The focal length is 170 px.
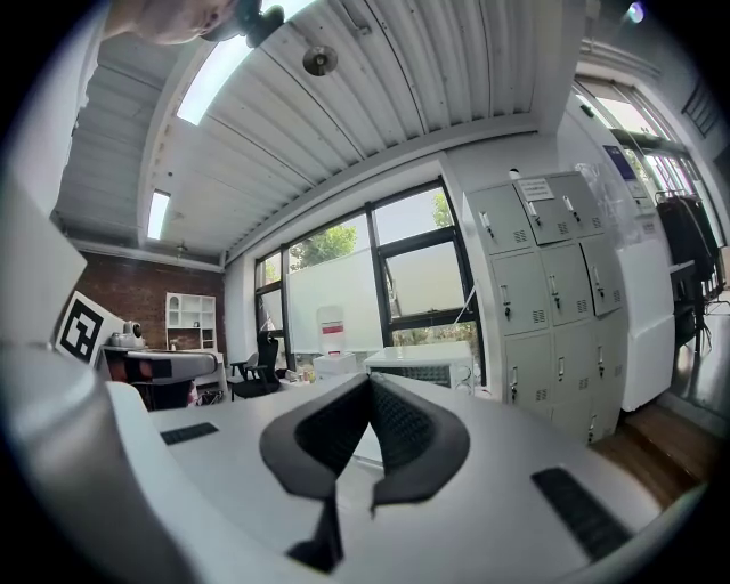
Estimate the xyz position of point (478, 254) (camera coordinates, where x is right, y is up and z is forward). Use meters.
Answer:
(0.722, 0.227, 1.018)

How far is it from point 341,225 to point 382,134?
127.4 centimetres

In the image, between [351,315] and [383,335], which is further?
[351,315]

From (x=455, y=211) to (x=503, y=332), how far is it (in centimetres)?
127.2

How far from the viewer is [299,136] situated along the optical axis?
1.333 metres

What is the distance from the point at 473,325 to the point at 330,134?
2.392 m

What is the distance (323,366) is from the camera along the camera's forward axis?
1460 mm

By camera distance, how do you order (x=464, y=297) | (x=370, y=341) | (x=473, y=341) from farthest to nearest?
(x=370, y=341), (x=464, y=297), (x=473, y=341)

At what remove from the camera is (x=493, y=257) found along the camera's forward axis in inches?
33.14

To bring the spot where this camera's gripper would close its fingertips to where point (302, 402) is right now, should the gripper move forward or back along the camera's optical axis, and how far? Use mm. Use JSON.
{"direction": "back", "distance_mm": 36}

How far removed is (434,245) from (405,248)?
1.040ft

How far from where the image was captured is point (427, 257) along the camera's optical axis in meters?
1.849

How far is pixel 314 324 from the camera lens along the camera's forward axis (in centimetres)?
238.3

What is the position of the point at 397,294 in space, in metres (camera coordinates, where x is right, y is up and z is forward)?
(0.341, -0.064, 2.027)

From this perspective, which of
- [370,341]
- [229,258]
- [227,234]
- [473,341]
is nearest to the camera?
[473,341]

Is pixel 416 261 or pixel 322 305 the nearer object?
pixel 416 261

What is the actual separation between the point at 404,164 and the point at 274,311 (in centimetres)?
300.9

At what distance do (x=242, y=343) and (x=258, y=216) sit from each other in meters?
2.347

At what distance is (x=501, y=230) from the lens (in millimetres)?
826

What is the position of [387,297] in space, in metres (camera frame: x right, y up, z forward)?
(0.202, -0.084, 1.876)

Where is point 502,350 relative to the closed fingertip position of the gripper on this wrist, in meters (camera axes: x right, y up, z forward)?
(0.729, -0.278, 0.664)

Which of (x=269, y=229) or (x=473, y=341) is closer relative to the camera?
(x=473, y=341)

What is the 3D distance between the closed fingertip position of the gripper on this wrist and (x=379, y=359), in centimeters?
62.3

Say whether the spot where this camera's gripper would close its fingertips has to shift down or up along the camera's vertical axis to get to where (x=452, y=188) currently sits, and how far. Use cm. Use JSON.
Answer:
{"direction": "up", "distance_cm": 99.5}

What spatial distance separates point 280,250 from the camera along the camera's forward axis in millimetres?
2918

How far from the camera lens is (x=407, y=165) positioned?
1.615 metres

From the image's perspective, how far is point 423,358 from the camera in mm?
600
